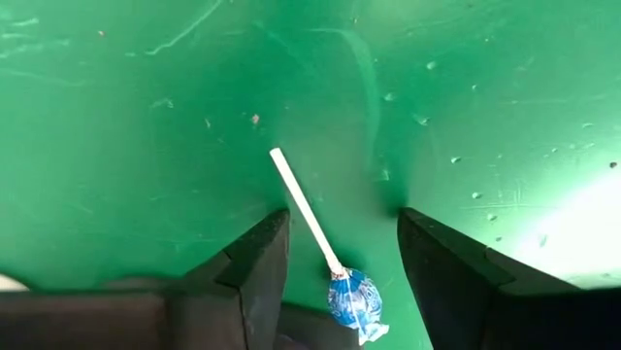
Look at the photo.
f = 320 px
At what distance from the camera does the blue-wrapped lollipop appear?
11.2 centimetres.

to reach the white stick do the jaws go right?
No.

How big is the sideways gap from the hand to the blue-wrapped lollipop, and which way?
Right 0.6 centimetres.

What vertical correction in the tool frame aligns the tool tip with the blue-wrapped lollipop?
Down 2.5 centimetres.

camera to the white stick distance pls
10.2 centimetres.

